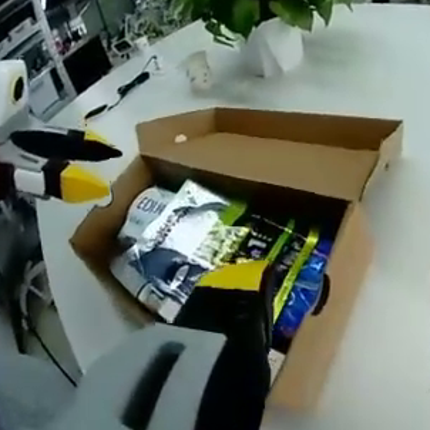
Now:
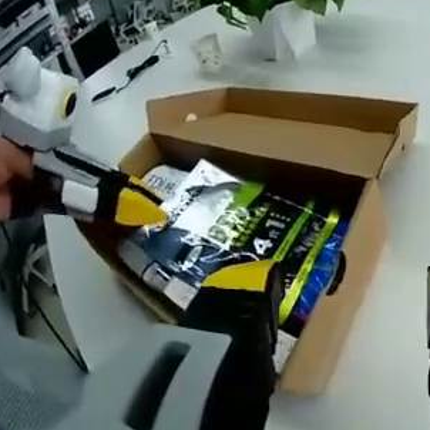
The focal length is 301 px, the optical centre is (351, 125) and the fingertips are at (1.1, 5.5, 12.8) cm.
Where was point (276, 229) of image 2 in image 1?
[258, 248]
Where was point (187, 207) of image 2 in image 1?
[173, 227]
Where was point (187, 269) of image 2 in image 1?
[175, 288]
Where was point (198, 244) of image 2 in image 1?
[185, 263]
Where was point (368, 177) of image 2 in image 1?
[350, 199]
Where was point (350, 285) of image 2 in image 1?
[335, 306]
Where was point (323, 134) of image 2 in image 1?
[308, 154]
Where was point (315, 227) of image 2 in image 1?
[295, 246]
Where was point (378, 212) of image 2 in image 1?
[362, 232]
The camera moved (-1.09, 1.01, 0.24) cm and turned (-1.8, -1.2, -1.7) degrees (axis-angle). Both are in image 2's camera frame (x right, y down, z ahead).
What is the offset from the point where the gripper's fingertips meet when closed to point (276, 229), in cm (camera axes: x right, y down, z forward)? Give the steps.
In image 1: (258, 248)
Lens distortion: too large to triangulate
Depth by eye ≈ 22.1 cm
Right of the camera ≈ -5.9 cm
Down from the camera ≈ 8.1 cm
From the fingertips = (right, down, depth) − fingertips = (-5.9, 8.1, 22.1) − (1.1, 5.5, 12.8) = (-7.0, 2.6, 9.3) cm
Between the fingers? no
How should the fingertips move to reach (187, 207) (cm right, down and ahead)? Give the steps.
In image 1: (173, 227)
Lens distortion: too large to triangulate
Depth by eye ≈ 23.5 cm
Right of the camera ≈ -14.8 cm
Down from the camera ≈ 7.3 cm
From the fingertips = (right, down, depth) − fingertips = (-14.8, 7.3, 23.5) − (1.1, 5.5, 12.8) = (-15.9, 1.8, 10.7) cm
Between the fingers? no
